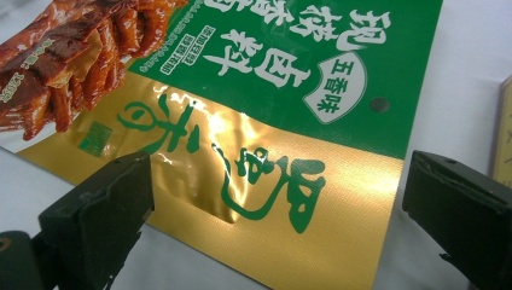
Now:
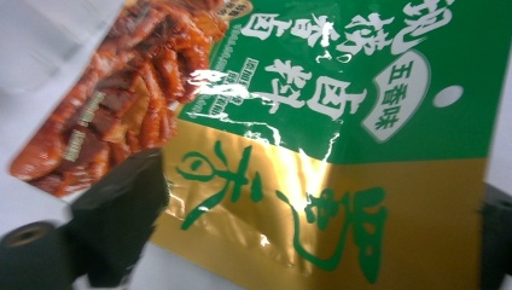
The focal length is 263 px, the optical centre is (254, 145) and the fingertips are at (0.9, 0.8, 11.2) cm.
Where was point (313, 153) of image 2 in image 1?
[254, 114]
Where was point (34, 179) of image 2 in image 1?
out of view
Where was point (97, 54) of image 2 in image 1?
[53, 5]
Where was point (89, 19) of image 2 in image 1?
out of view
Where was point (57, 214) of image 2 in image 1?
out of view
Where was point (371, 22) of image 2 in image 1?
[322, 13]
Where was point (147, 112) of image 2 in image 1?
[97, 62]
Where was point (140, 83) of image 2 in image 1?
[95, 35]
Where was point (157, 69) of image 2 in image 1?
[115, 24]
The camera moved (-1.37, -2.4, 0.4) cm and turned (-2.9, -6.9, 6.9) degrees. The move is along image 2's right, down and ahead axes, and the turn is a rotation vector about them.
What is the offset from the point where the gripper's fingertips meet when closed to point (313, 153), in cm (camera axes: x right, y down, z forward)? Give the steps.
In image 1: (254, 114)
Lens distortion: small
Corrected for the turn = (254, 114) rotated by (2.9, 6.9, -6.9) degrees = (281, 98)
Disparity in y = 98 - 153 = -55 px
Pixels from centre = 98 - 145 = -47 px
Depth = (focal length * move down - pixels from centre * move ahead) / disparity = (263 * (-2.4) - (-47) * 0.4) / (-55) = (-631.2 - (-18.8)) / (-55) = -612.4 / (-55) = 11.1 cm
Right of the camera = (x - centre x) * depth / focal length = (313 - 254) * 11.1 / 263 = 2.5 cm
Down from the camera = (y - centre y) * depth / focal length = (153 - 145) * 11.1 / 263 = 0.3 cm
From the fingertips = (right, down, depth) - fingertips = (2.5, 0.3, 11.1) - (0.9, 0.8, 11.2) = (1.6, -0.5, -0.1) cm
Between the fingers? yes
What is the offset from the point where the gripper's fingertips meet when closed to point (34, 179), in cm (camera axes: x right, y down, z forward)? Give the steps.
In image 1: out of view, so can't triangulate
Estimated depth ~ 14.9 cm
Right of the camera = (x - centre x) * depth / focal length = (34 - 254) * 14.9 / 263 = -12.5 cm
Down from the camera = (y - centre y) * depth / focal length = (179 - 145) * 14.9 / 263 = 1.9 cm
From the fingertips = (right, down, depth) - fingertips = (-12.5, 1.9, 14.9) - (0.9, 0.8, 11.2) = (-13.4, 1.1, 3.7) cm
Between the fingers? no
